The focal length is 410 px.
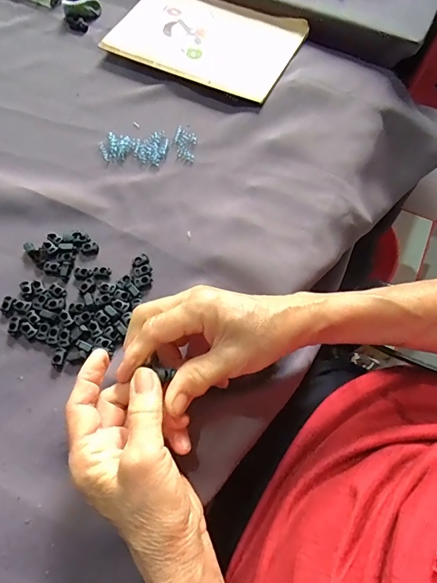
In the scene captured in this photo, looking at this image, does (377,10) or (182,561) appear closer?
(182,561)

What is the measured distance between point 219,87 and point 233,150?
89 mm

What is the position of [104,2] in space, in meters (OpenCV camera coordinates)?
(-0.150, -0.381, 0.512)

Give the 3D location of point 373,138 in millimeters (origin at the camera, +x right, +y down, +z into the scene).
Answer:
(165, -164, 420)

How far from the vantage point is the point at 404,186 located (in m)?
0.462

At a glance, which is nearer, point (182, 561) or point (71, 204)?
point (182, 561)

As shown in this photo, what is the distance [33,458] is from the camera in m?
0.300

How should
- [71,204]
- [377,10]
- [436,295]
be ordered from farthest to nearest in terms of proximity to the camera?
[377,10]
[71,204]
[436,295]

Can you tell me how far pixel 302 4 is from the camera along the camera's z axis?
0.461 metres

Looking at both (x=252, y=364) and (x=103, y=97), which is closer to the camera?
(x=252, y=364)

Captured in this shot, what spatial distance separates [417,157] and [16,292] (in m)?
0.440

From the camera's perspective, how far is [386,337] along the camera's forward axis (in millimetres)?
305

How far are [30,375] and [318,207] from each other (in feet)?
0.940

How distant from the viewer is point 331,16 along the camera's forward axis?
1.479 ft

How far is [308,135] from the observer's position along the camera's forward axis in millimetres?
405

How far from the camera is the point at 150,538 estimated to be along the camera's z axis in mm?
226

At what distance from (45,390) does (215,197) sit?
0.219 metres

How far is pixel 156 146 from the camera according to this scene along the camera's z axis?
409 mm

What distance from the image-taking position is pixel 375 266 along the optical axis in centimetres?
79.3

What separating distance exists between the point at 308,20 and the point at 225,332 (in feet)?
1.337

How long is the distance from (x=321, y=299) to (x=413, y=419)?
142mm

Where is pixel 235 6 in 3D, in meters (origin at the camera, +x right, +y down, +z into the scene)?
(0.021, -0.352, 0.477)

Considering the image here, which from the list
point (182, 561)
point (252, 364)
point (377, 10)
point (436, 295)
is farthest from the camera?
point (377, 10)
